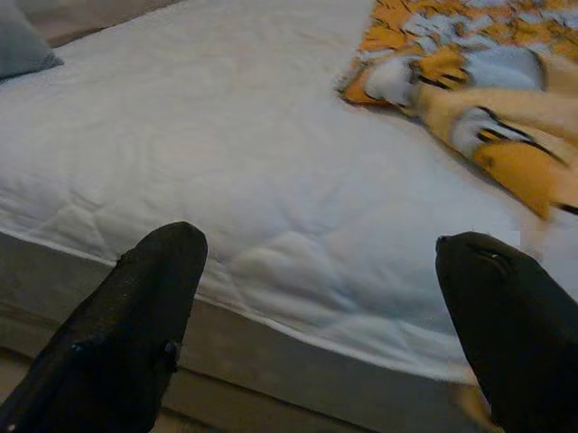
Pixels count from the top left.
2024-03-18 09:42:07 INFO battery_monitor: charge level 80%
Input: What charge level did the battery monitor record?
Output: The battery monitor recorded a charge level of 80%.
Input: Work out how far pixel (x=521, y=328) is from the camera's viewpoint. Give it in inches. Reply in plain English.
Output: In camera coordinates, pixel (x=521, y=328) has a depth of 3 inches.
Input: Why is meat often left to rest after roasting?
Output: Resting lets the juices settle so that less liquid runs out when the meat is cut.
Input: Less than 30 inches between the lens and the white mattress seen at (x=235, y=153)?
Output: Yep
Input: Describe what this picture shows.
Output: A gripper's two fingers are in front of a mattress, with a patterned orange cloth on the right and part of a cushion at the upper left.
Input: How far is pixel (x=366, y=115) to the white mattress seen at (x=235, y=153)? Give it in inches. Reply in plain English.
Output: From pixel (x=366, y=115) to the white mattress seen at (x=235, y=153) it is 7 inches.
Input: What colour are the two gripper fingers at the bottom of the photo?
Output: Black
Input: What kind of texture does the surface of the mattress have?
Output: Quilted, with stitched lines
